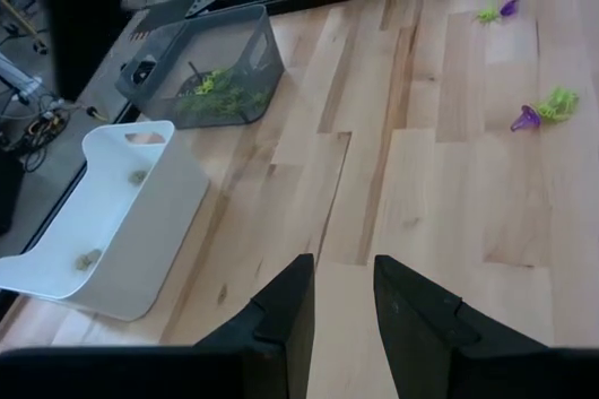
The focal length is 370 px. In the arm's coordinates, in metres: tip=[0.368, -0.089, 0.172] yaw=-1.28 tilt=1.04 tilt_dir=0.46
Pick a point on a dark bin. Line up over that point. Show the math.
Dark bin: pixel (216, 92)
Where the gripper would land: (401, 392)
Offset right in the image ≈ -0.161 m
Offset up in the image ≈ 0.321 m
Image right, in the arm's axes = (cos(yaw), sin(yaw)) = (cos(-1.28), sin(-1.28)) = (0.287, -0.958)
Image up, in the arm's axes = (-sin(yaw), cos(yaw)) = (0.958, 0.287)
Move = offset right * image right + offset up * image up = -0.161 * (0.287, -0.958) + 0.321 * (0.958, 0.287) = (0.261, 0.246) m
Goal = tip + move = (0.368, -0.089) + (0.261, 0.246) = (0.629, 0.157) m
Distance to move = sqrt(0.261^2 + 0.246^2) = 0.359 m
Already lined up (within 0.02 m)? 0.359 >= 0.02, so no
